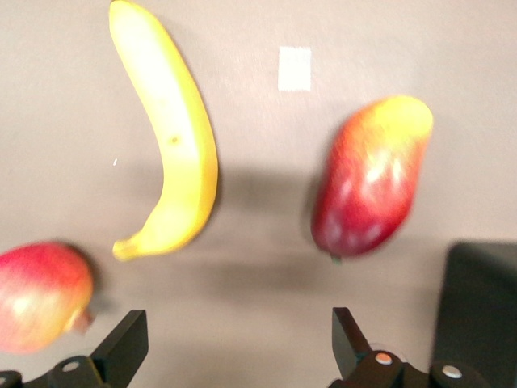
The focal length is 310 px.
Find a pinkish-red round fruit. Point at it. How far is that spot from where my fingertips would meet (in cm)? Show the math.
Where the fingertips would meet: pixel (241, 315), depth ≈ 16.4 cm
Pinkish-red round fruit: pixel (41, 296), depth ≈ 22.1 cm
Ahead = object depth − fingertip depth = 22.1 − 16.4 = 5.7 cm
Right of the fingertips ≈ -14.6 cm
Down from the fingertips ≈ 0.8 cm
Total distance = √(ahead² + right² + down²) = √(5.7² + (-14.6)² + 0.8²) = 15.7 cm
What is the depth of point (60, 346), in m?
0.296
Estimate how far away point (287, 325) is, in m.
0.278
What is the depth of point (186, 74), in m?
0.220
